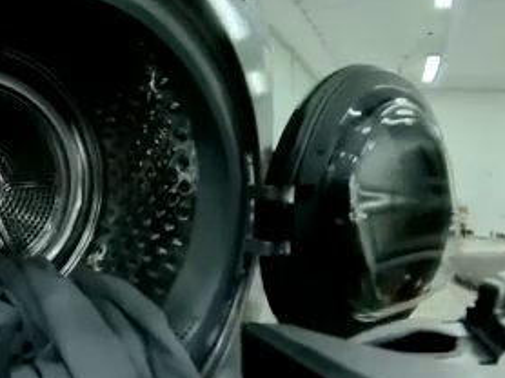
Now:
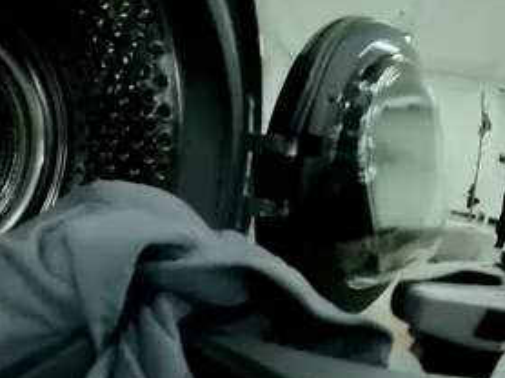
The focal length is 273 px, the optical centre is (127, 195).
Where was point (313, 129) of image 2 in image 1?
[304, 179]
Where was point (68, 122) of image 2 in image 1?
[102, 169]
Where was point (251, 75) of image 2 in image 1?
[249, 137]
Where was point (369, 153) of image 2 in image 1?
[358, 198]
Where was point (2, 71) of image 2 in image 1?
[46, 124]
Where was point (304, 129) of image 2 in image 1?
[296, 180]
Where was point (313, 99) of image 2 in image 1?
[303, 152]
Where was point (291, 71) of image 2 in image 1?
[286, 127]
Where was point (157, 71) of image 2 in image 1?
[177, 127]
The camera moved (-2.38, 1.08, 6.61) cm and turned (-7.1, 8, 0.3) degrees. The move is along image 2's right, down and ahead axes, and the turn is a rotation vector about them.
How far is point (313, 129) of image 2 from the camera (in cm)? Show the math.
In image 1: (304, 179)
Lens distortion: too large to triangulate
Estimated depth ≈ 24.5 cm
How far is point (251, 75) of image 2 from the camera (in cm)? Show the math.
In image 1: (249, 137)
Lens distortion: too large to triangulate
Estimated depth ≈ 25.0 cm
